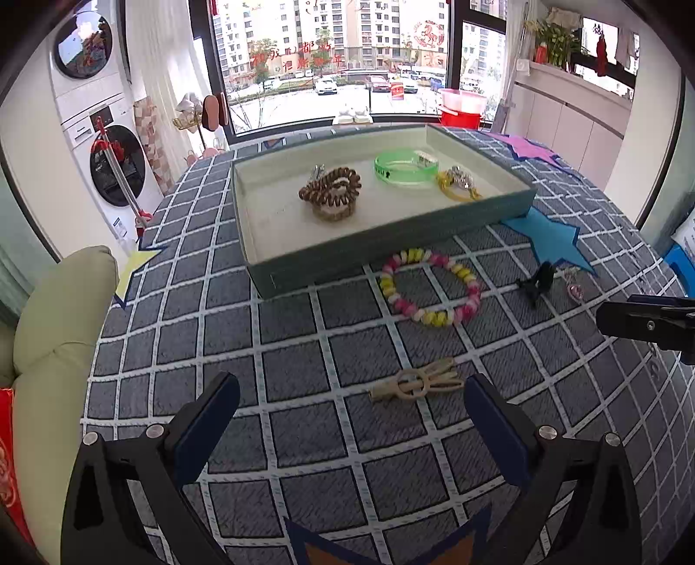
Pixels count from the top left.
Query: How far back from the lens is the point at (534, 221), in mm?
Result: Depth: 236 mm.
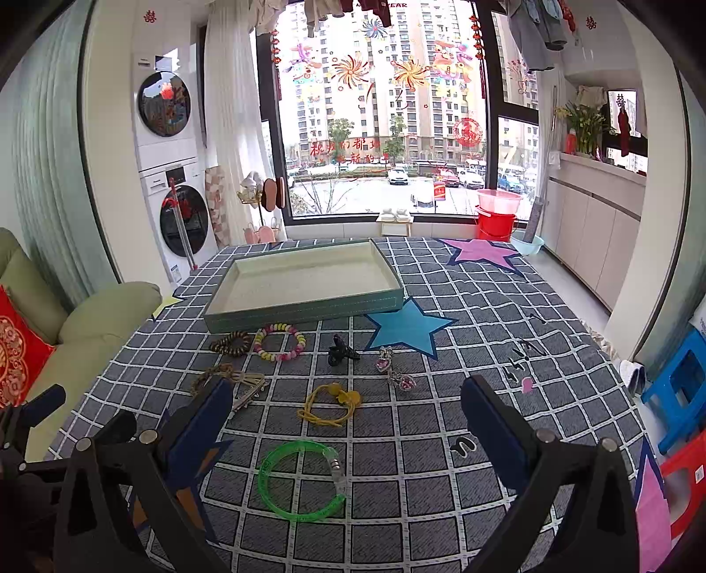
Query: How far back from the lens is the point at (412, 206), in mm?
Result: Depth: 2116 mm.
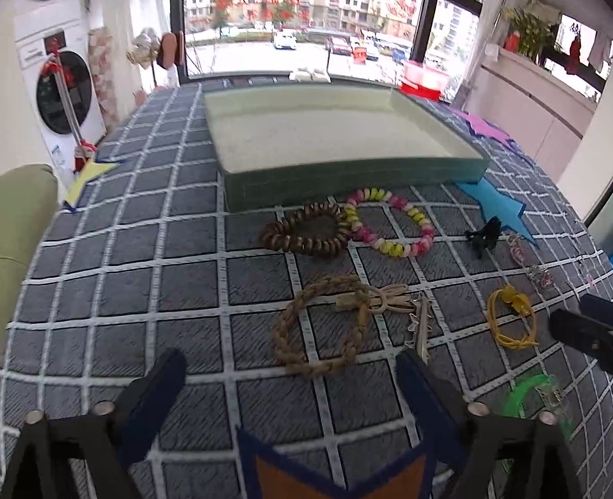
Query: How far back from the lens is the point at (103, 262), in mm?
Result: Depth: 155 mm.
